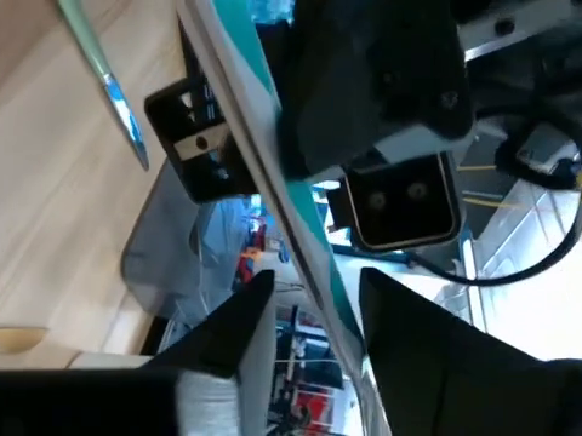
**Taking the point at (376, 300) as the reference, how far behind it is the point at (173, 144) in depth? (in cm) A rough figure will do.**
9

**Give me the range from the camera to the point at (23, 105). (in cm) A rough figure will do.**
22

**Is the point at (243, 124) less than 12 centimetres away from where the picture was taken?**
Yep.

